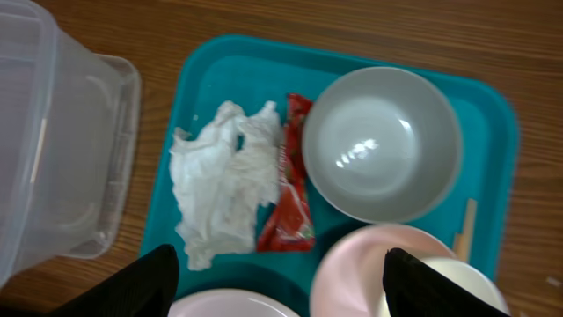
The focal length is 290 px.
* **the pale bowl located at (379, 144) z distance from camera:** 26 centimeters
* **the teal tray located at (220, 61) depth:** 27 centimeters
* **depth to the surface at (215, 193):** 24 centimeters
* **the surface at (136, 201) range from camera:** 27 centimeters
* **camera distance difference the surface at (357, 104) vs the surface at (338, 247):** 4 centimeters
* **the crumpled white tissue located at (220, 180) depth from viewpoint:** 23 centimeters
